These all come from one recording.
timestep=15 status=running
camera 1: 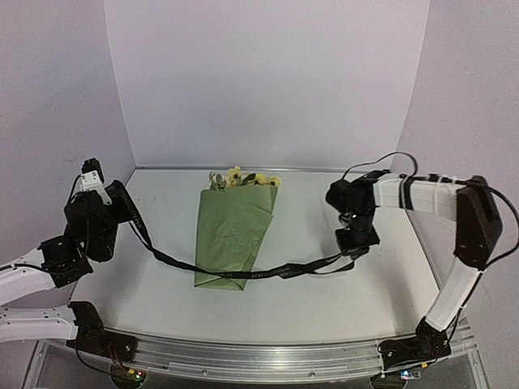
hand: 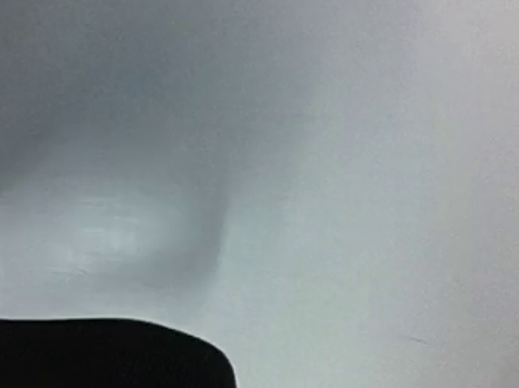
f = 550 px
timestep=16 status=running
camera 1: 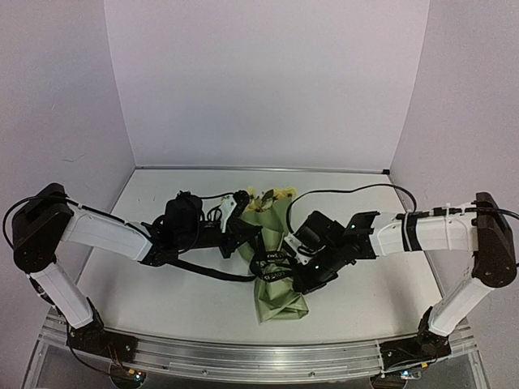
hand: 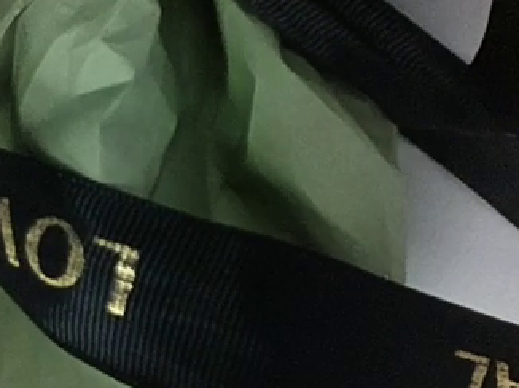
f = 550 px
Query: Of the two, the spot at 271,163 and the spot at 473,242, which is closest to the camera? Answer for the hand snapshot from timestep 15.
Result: the spot at 271,163
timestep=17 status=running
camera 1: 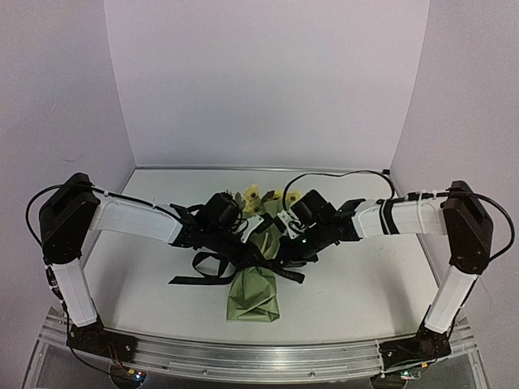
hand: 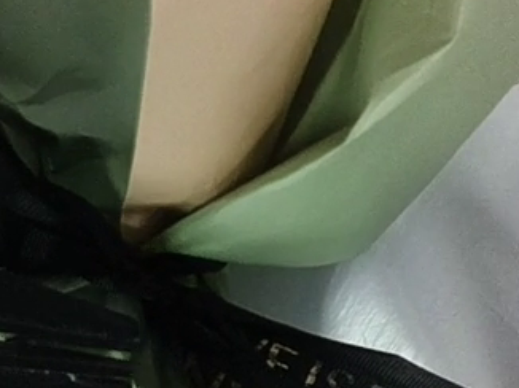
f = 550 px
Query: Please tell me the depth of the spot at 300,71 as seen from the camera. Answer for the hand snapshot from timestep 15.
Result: 126 mm
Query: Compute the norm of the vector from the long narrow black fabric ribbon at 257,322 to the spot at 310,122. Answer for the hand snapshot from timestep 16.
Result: 27 mm
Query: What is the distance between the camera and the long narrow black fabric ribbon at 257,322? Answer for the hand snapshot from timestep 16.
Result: 59 mm
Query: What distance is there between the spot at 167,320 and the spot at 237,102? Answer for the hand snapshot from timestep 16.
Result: 29 mm
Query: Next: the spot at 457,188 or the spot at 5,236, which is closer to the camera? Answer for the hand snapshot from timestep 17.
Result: the spot at 5,236
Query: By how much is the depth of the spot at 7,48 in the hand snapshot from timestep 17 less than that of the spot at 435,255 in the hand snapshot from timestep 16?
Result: 35 mm
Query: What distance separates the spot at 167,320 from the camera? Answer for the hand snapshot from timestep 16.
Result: 60 mm
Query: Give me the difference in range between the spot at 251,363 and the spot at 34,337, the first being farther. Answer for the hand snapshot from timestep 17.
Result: 24 mm
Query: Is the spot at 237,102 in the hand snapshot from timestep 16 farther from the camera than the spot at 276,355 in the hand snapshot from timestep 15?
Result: nope
